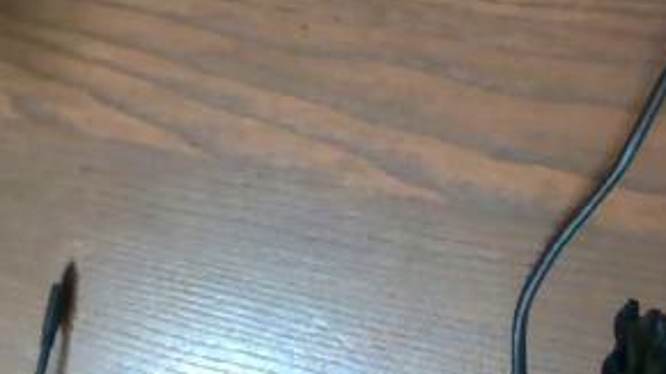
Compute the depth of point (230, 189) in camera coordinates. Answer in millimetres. around 328 millimetres
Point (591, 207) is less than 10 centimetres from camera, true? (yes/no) no
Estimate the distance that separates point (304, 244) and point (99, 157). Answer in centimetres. around 10 centimetres
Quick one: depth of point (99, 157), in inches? around 13 inches
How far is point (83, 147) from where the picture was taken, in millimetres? around 339 millimetres
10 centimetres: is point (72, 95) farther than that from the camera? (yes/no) yes
